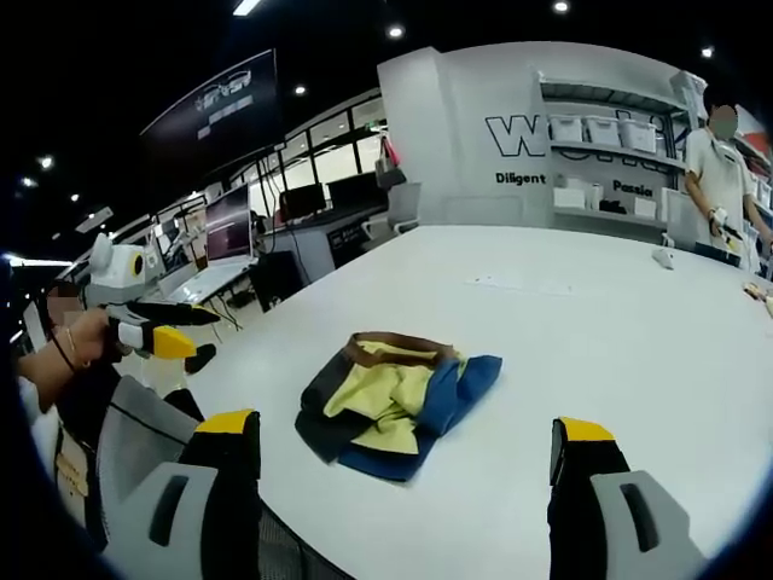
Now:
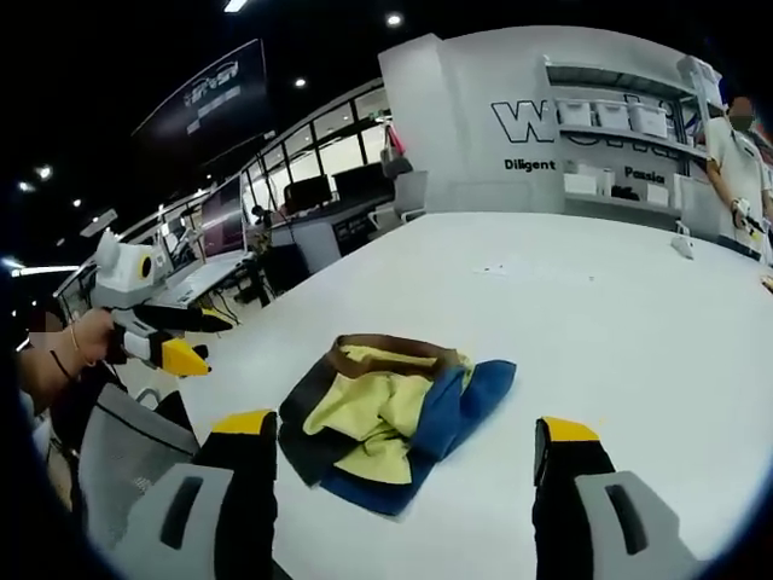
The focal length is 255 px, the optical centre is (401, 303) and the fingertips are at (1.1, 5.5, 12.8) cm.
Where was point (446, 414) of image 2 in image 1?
[446, 397]
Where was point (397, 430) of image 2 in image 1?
[406, 410]
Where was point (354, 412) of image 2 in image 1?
[369, 395]
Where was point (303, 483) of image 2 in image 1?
[321, 461]
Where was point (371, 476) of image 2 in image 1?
[386, 448]
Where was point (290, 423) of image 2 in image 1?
[310, 408]
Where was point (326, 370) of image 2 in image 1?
[345, 361]
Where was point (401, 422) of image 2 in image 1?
[410, 402]
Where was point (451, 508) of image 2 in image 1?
[453, 474]
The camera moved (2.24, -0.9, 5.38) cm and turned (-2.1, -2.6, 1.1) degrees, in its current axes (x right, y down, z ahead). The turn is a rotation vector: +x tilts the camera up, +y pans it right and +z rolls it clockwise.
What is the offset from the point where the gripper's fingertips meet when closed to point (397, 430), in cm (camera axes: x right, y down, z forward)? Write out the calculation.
In image 1: (406, 410)
Lens distortion: too large to triangulate
Estimated depth ≈ 21.1 cm
Right of the camera ≈ -0.3 cm
Down from the camera ≈ 11.5 cm
From the fingertips = (right, down, depth) - fingertips = (-0.3, 11.5, 21.1) - (1.1, 5.5, 12.8) = (-1.4, 6.0, 8.3) cm
If I closed now, would that point be between the fingertips? no
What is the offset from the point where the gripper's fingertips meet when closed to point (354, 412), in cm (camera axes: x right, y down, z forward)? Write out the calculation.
In image 1: (369, 395)
Lens distortion: small
Corrected for the turn = (369, 395) rotated by (2.1, 2.6, -1.1) degrees = (383, 385)
Parallax in x = 383 - 354 = 29 px
Pixels from centre = 383 - 401 = -18 px
Depth = (focal length * move right - pixels from centre * move ahead) / parallax = (255 * 2.24 - (-18) * 5.38) / 29 = (571.2 - (-96.84)) / 29 = 668.04 / 29 = 23.0 cm
Right of the camera ≈ -4.6 cm
Down from the camera ≈ 10.7 cm
From the fingertips = (right, down, depth) - fingertips = (-4.6, 10.7, 23.0) - (1.1, 5.5, 12.8) = (-5.7, 5.2, 10.2) cm
If I closed now, would that point be between the fingertips? no
